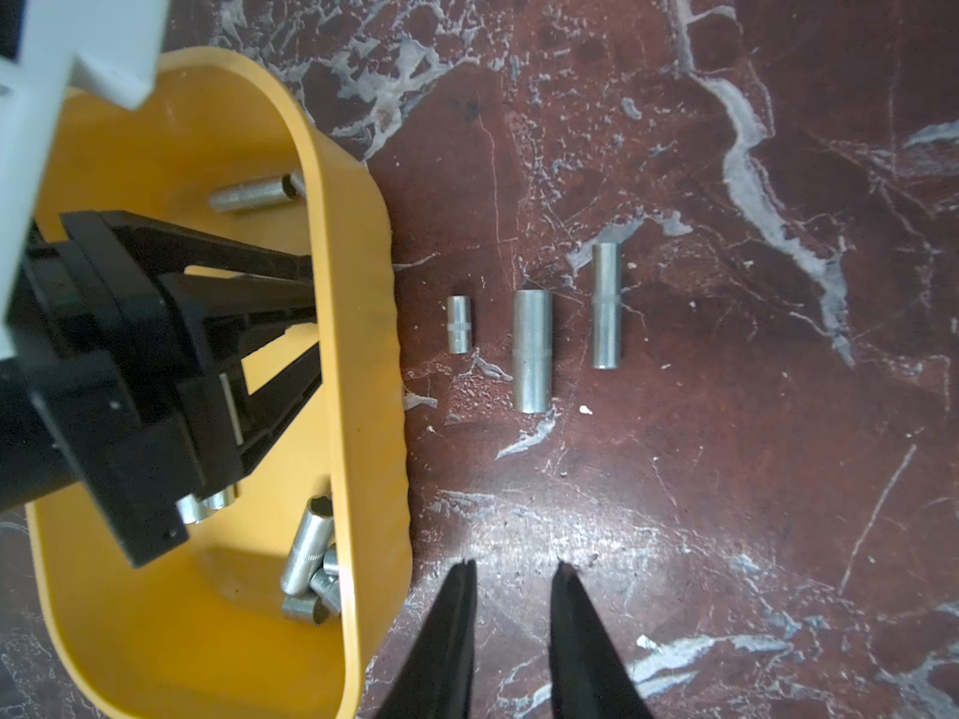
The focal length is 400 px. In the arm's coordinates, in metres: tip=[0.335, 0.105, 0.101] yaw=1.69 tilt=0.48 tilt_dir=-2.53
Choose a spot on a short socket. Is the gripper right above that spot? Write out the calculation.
Short socket: at (456, 303)
Where the gripper would land: (560, 464)
Gap right in the picture ≈ -0.046 m
Gap up in the picture ≈ 0.068 m
Picture right, in the arm's axes = (cos(yaw), sin(yaw)) = (cos(1.69), sin(1.69)) = (-0.119, 0.993)
Picture up, in the arm's axes = (-sin(yaw), cos(yaw)) = (-0.993, -0.119)
Move = gap right × picture right + gap up × picture up = -0.046 × (-0.119, 0.993) + 0.068 × (-0.993, -0.119) = (-0.062, -0.054) m
Target = tip + move = (0.335, 0.105) + (-0.062, -0.054) = (0.273, 0.051) m
Distance to move = √((-0.062)² + (-0.054)²) = 0.082 m
Lined up (within 0.02 m)? 0.082 ≥ 0.02, so no
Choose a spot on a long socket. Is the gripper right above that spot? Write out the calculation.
Long socket: at (532, 301)
Where the gripper would land: (560, 464)
Gap right in the picture ≈ -0.010 m
Gap up in the picture ≈ 0.069 m
Picture right, in the arm's axes = (cos(yaw), sin(yaw)) = (cos(1.69), sin(1.69)) = (-0.119, 0.993)
Picture up, in the arm's axes = (-sin(yaw), cos(yaw)) = (-0.993, -0.119)
Move = gap right × picture right + gap up × picture up = -0.010 × (-0.119, 0.993) + 0.069 × (-0.993, -0.119) = (-0.067, -0.018) m
Target = tip + move = (0.335, 0.105) + (-0.067, -0.018) = (0.268, 0.087) m
Distance to move = √((-0.067)² + (-0.018)²) = 0.069 m
Lined up (within 0.02 m)? 0.069 ≥ 0.02, so no
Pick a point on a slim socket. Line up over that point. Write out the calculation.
Slim socket: at (316, 528)
Where the gripper would land: (560, 464)
Gap right in the picture ≈ -0.118 m
Gap up in the picture ≈ -0.034 m
Picture right, in the arm's axes = (cos(yaw), sin(yaw)) = (cos(1.69), sin(1.69)) = (-0.119, 0.993)
Picture up, in the arm's axes = (-sin(yaw), cos(yaw)) = (-0.993, -0.119)
Move = gap right × picture right + gap up × picture up = -0.118 × (-0.119, 0.993) + (-0.034) × (-0.993, -0.119) = (0.048, -0.113) m
Target = tip + move = (0.335, 0.105) + (0.048, -0.113) = (0.383, -0.008) m
Distance to move = √(0.048² + (-0.113)²) = 0.123 m
Lined up already (within 0.02 m)? 0.123 ≥ 0.02, so no
